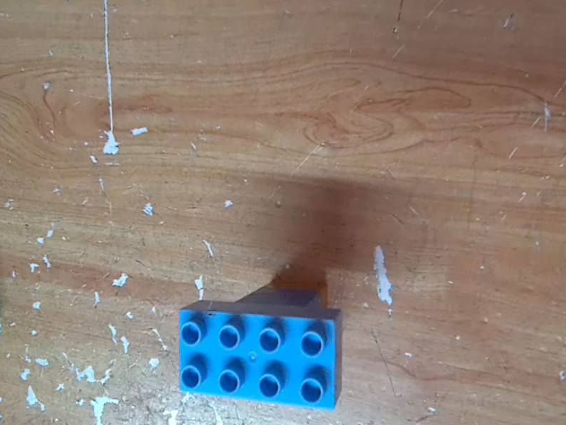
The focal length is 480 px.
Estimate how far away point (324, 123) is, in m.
0.251
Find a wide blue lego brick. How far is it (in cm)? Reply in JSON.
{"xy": [256, 352], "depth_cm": 18.4}
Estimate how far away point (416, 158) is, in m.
0.238
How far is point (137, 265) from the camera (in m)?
0.284
